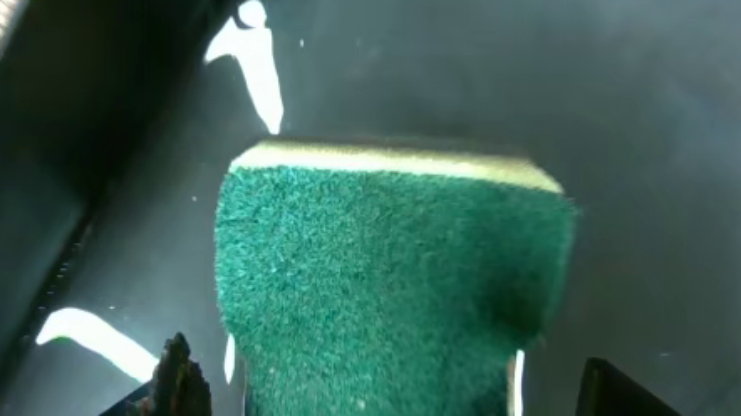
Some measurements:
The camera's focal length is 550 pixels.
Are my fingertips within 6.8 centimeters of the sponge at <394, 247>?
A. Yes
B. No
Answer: A
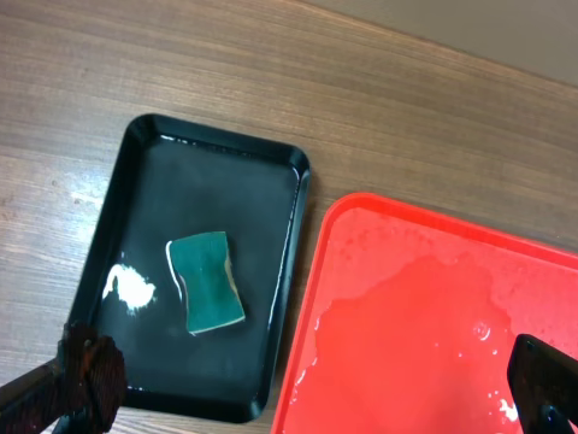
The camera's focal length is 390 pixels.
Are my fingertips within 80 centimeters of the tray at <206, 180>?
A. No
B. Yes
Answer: B
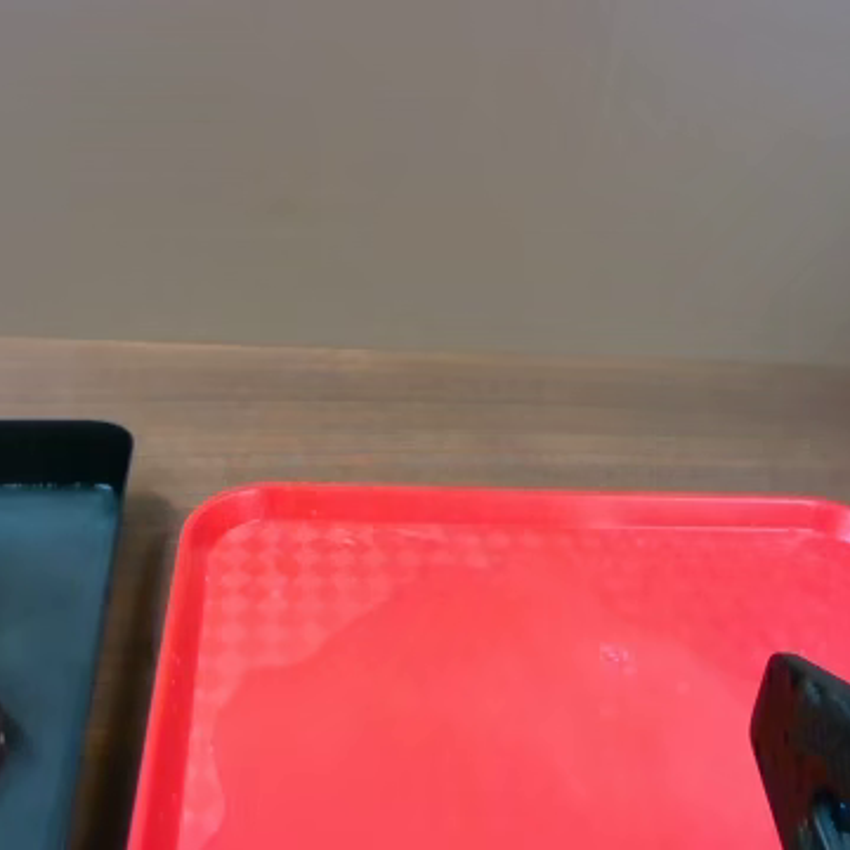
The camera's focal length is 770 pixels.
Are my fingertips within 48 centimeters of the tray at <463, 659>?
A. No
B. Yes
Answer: B
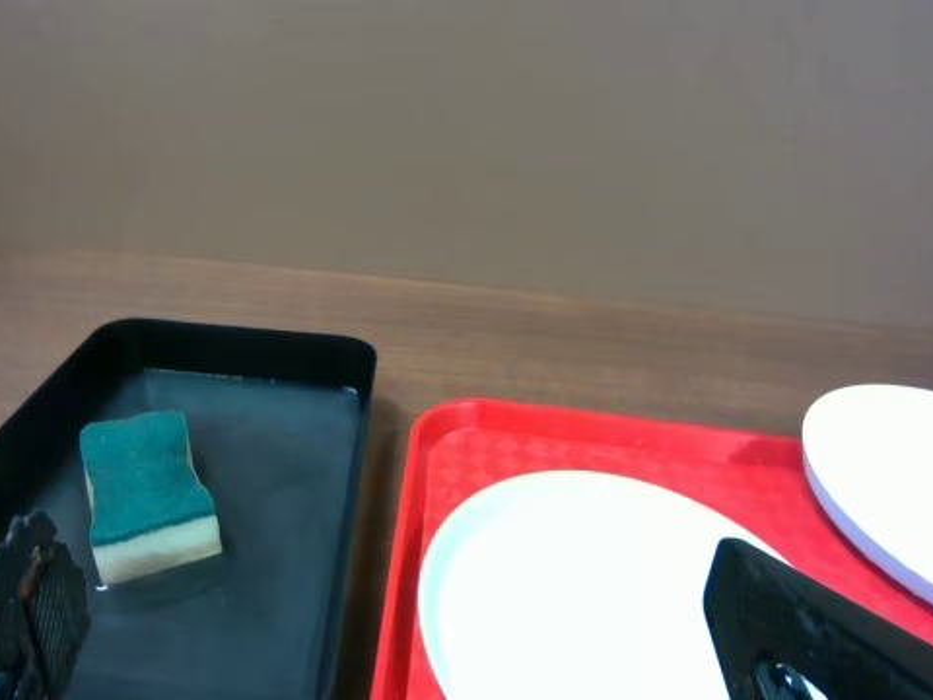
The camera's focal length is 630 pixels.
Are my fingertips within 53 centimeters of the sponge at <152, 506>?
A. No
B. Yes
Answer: B
